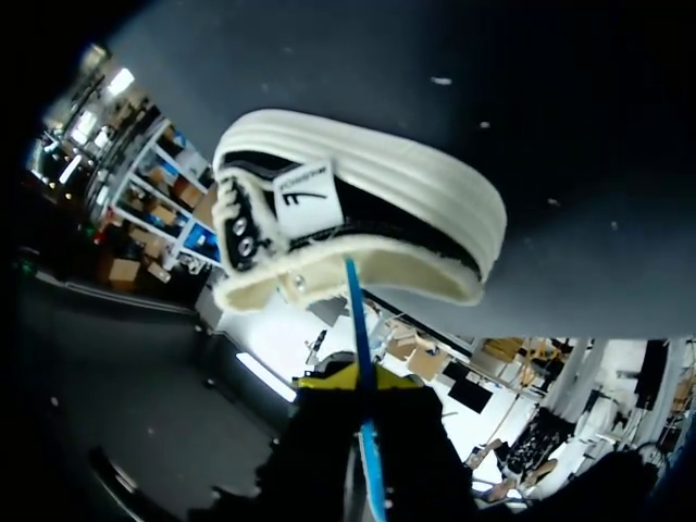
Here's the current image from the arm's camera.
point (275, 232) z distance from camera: 0.109m
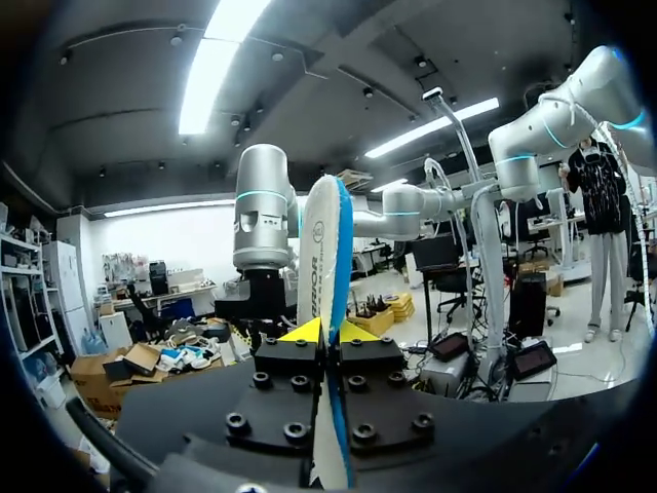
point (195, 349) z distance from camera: 1.061m
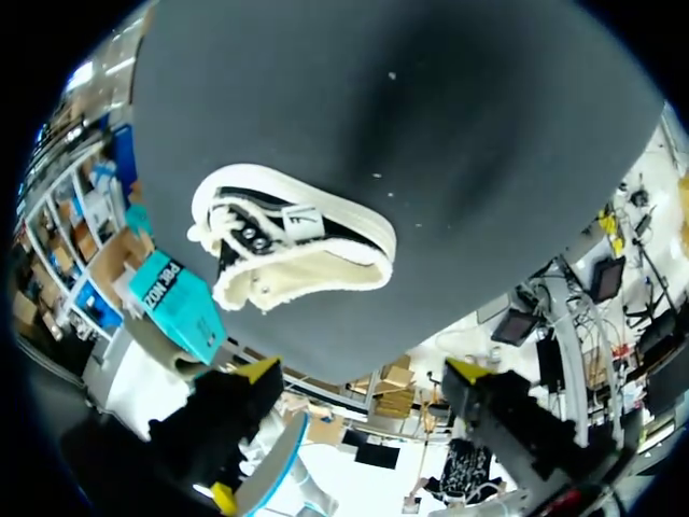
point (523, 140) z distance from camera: 0.127m
